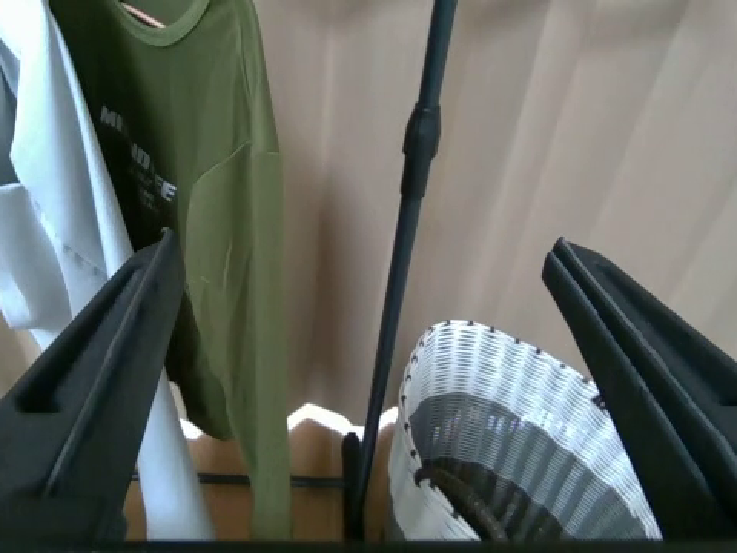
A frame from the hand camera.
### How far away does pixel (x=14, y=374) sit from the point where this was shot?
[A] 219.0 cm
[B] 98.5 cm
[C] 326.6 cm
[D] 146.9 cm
B

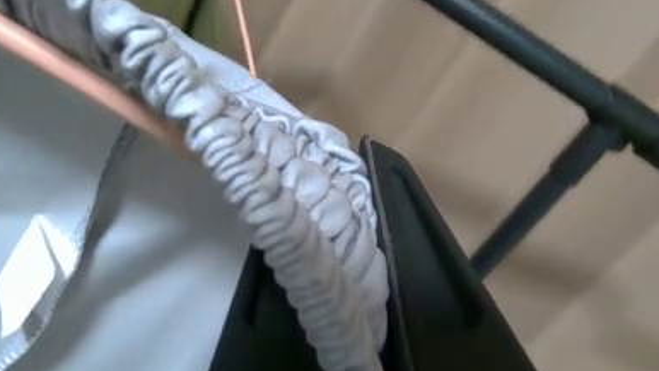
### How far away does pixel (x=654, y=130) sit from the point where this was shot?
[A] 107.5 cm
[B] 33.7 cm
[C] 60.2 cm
B

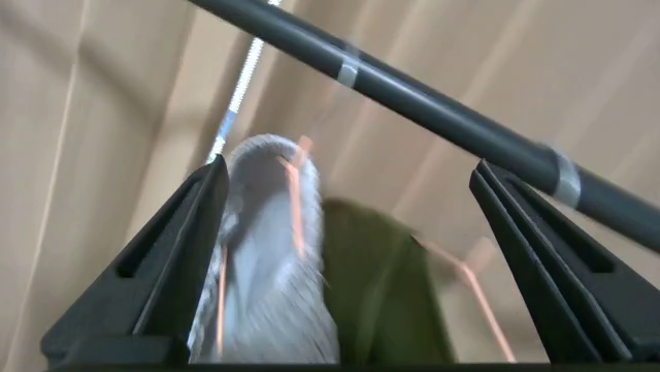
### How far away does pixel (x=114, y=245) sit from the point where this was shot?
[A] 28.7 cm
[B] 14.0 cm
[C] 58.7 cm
C

